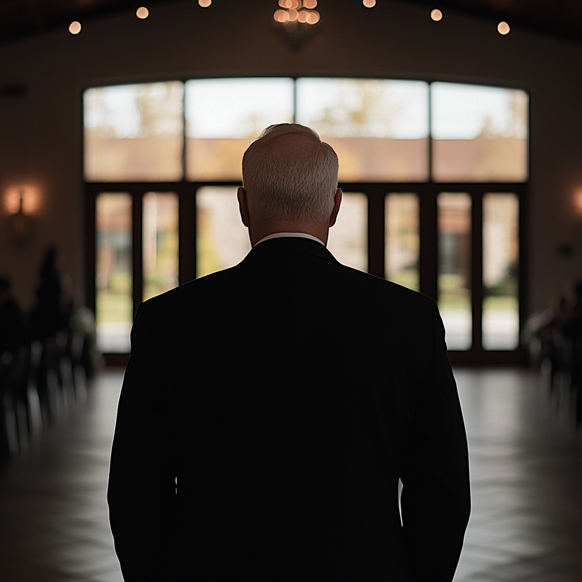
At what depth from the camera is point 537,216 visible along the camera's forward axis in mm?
13219

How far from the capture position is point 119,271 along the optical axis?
1340 cm

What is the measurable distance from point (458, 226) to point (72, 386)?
22.7ft

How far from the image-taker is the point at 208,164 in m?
13.3

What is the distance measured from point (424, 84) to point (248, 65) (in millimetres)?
2813

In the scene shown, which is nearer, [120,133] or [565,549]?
[565,549]

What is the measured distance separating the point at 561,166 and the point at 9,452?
32.0ft

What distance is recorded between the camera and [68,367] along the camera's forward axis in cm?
925

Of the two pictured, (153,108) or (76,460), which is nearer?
(76,460)

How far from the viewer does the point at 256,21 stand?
13.0 meters

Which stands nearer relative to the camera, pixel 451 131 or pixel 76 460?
pixel 76 460

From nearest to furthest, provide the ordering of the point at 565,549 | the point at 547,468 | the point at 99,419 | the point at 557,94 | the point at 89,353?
the point at 565,549
the point at 547,468
the point at 99,419
the point at 89,353
the point at 557,94

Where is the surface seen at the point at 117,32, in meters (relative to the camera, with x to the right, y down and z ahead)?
(-2.68, -4.01, 13.09)

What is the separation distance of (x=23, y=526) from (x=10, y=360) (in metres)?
2.08

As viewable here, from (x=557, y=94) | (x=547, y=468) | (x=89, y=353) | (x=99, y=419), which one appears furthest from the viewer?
(x=557, y=94)

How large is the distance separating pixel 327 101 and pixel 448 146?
81.4 inches

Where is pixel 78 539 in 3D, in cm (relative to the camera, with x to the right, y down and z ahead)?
(-115, 135, 458)

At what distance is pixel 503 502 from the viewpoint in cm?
534

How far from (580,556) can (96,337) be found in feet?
29.9

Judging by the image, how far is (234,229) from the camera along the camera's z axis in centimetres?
1348

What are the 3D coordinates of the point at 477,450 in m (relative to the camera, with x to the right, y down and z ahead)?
(1.53, 1.31, 6.93)

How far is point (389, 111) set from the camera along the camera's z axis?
44.2ft

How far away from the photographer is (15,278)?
1311 cm
